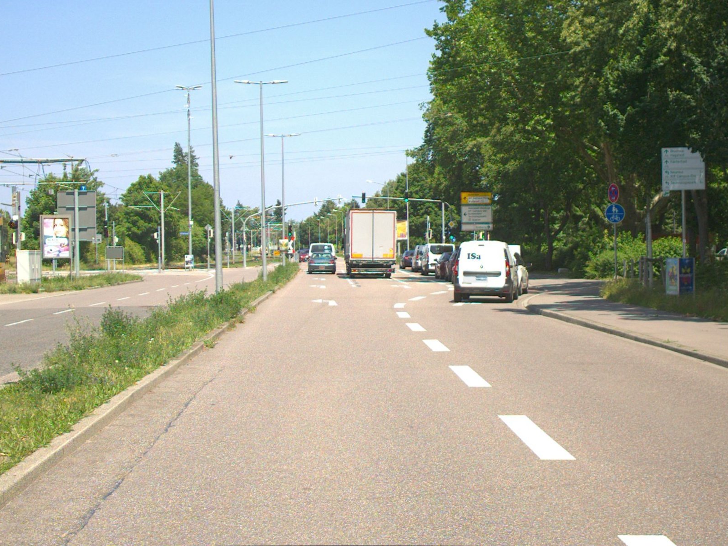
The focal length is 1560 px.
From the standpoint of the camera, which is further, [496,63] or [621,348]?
[496,63]

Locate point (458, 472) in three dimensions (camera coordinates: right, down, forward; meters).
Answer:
(0.66, 1.37, 10.83)

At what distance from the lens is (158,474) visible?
10.7 m

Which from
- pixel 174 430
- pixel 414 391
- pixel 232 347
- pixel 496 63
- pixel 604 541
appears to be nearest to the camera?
pixel 604 541

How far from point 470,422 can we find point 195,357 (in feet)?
25.1

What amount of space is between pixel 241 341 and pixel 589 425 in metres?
12.5

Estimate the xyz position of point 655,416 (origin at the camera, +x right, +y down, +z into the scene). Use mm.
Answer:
(2749, 1339, 14747)

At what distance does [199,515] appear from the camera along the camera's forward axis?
8.99m

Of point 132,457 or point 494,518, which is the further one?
point 132,457

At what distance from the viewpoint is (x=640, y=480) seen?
420 inches

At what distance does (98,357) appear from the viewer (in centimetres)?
1890

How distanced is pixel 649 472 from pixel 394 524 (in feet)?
9.50

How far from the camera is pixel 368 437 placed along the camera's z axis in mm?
12824

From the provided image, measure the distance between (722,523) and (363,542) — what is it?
2186 mm

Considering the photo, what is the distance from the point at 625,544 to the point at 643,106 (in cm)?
3332

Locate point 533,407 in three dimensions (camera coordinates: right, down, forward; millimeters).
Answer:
(1666, 1312, 15314)

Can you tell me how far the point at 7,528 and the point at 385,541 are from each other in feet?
6.74

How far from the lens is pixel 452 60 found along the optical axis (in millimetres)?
78241

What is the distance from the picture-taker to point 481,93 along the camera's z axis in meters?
72.3

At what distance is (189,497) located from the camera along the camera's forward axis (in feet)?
31.6

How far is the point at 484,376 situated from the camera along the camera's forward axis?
62.3 ft

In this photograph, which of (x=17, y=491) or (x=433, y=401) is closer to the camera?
(x=17, y=491)

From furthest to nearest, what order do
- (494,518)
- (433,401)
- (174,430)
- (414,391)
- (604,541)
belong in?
(414,391), (433,401), (174,430), (494,518), (604,541)
